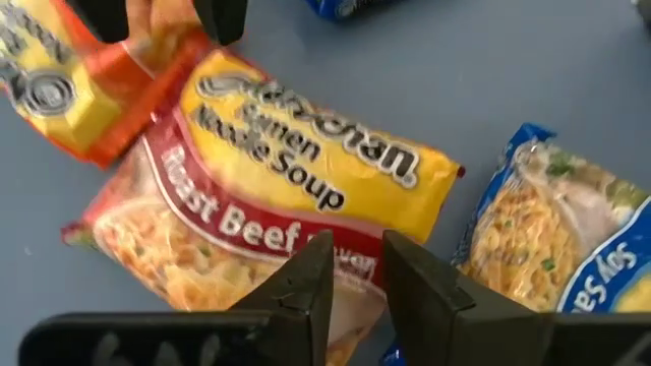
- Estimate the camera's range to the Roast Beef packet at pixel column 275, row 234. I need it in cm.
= 10.5
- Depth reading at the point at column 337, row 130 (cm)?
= 11.7
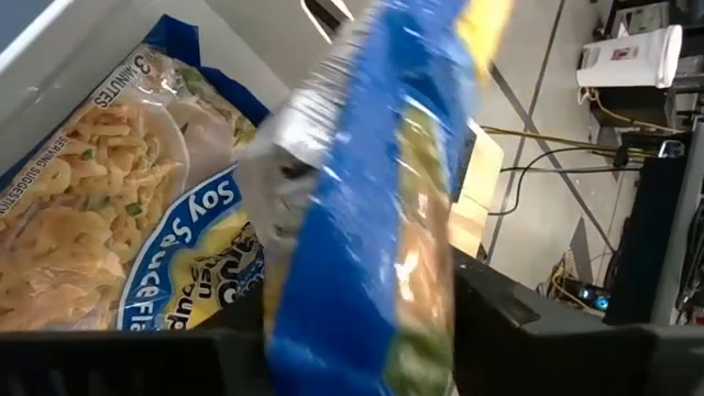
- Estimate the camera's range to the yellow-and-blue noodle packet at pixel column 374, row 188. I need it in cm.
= 6.4
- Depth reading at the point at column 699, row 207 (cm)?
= 50.1
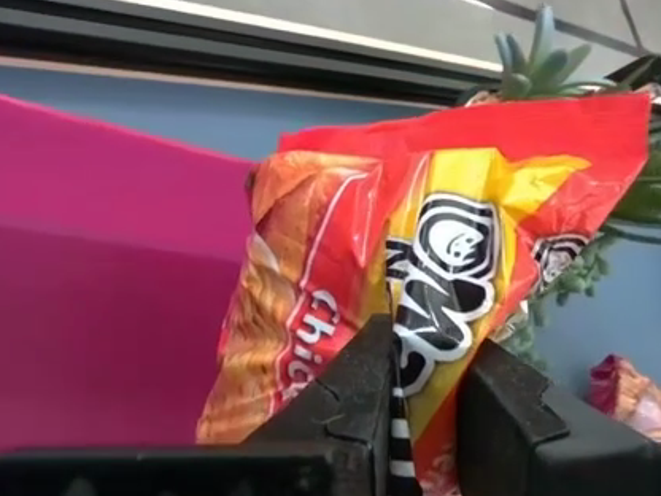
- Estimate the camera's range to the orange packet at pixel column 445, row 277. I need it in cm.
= 9.1
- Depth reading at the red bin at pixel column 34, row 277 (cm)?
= 18.0
